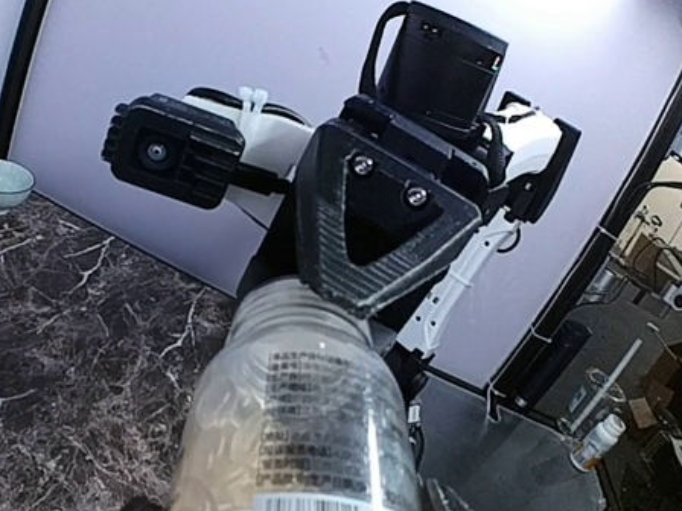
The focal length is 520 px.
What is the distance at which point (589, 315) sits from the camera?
33.05 inches

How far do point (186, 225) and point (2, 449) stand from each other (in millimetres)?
505

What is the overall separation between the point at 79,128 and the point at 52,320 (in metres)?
0.40

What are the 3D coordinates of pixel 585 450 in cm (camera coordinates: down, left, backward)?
(34.3, -43.9, -81.7)

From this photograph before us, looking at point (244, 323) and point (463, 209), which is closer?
point (244, 323)

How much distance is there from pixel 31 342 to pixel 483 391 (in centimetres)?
73.5

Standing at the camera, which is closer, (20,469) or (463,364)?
(20,469)

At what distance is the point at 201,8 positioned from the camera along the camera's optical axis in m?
0.71

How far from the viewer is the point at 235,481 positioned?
0.08m

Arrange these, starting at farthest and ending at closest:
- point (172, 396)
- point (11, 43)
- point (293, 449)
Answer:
point (11, 43) > point (172, 396) > point (293, 449)

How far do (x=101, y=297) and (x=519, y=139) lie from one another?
1.801 ft

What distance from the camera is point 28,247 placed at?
0.65 m

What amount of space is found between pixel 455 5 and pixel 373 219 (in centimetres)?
62.4

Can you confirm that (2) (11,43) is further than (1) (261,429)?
Yes

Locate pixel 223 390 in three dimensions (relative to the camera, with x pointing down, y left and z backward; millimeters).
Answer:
(27, 23, -100)

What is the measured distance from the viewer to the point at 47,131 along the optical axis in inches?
32.07

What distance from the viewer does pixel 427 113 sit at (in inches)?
9.91

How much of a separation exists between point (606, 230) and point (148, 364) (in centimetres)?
69.4

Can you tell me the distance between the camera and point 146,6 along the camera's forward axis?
0.72m

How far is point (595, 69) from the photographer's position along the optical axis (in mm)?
683

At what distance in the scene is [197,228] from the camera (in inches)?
32.80

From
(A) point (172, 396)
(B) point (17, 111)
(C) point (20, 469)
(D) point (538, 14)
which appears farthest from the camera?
(B) point (17, 111)

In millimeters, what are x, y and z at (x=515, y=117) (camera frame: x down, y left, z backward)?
(-128, -167, -467)
